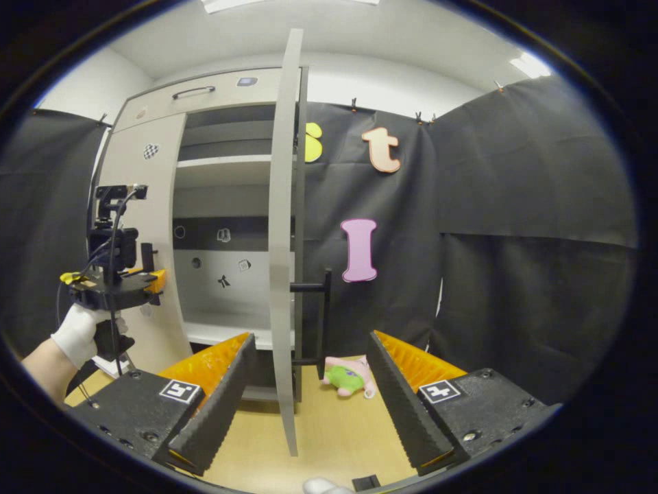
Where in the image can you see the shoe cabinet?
(198, 92)

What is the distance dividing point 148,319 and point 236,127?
0.615 meters

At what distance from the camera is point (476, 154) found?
2.506 feet

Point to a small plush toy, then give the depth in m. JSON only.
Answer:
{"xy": [349, 376], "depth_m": 0.632}

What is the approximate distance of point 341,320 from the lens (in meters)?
1.015

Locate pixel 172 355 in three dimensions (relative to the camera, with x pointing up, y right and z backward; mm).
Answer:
(-307, -384, -381)

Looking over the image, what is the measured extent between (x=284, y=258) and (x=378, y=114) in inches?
47.96

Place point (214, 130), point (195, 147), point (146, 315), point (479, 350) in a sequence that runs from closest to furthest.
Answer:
1. point (146, 315)
2. point (214, 130)
3. point (195, 147)
4. point (479, 350)

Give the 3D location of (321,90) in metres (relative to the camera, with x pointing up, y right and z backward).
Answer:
(1.012, -0.013, -0.949)

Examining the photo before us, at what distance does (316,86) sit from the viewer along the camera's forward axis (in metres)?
0.943

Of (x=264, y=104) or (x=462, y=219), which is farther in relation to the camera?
(x=462, y=219)

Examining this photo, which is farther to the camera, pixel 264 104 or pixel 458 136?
pixel 458 136

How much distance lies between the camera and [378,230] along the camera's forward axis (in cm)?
99.7

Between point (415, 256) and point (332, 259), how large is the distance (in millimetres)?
424

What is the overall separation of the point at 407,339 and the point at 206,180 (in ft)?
4.127

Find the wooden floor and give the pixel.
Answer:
[335, 425]

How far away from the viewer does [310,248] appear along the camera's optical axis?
95.8 cm

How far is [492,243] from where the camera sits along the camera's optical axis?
0.763 meters

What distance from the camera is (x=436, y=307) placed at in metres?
1.079

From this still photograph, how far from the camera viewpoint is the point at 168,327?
372 millimetres
